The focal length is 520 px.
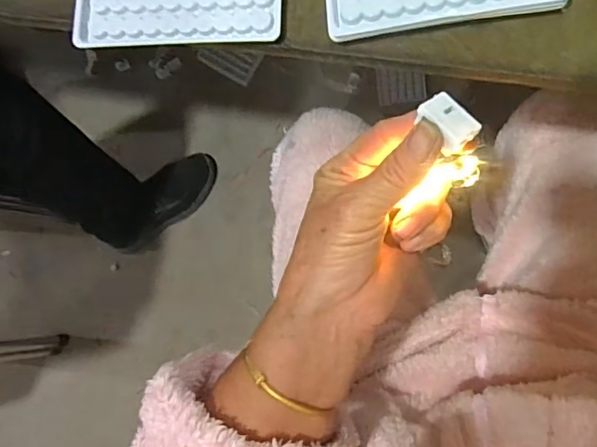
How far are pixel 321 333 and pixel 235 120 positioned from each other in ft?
2.850

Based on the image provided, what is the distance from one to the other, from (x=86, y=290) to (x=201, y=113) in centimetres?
42.4

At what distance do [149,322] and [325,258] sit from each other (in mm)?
931

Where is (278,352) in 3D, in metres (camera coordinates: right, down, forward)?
(-0.009, 0.067, 0.275)

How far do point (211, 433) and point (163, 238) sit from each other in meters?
0.858

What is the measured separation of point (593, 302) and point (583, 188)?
106 millimetres

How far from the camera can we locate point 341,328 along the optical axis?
0.274m

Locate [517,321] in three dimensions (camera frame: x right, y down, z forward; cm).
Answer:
(18.0, 8.0, 41.3)

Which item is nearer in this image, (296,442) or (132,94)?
(296,442)

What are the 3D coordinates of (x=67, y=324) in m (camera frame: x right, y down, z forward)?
(-0.455, 0.200, 1.106)

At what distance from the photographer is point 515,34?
0.923ft

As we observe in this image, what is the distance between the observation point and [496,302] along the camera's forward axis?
0.417 meters

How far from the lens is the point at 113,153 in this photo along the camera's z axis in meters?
1.161

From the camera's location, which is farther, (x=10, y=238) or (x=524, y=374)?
(x=10, y=238)

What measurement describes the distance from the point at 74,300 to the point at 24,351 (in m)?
0.128

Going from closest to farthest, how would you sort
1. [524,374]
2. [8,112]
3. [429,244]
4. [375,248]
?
1. [375,248]
2. [429,244]
3. [524,374]
4. [8,112]

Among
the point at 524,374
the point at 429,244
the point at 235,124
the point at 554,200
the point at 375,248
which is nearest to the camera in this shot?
the point at 375,248

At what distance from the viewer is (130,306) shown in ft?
3.656

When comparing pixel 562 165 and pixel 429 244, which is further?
pixel 562 165

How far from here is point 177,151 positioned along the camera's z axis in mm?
1134

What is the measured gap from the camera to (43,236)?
1118 millimetres

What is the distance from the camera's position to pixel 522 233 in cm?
47.0

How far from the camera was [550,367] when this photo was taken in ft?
1.255
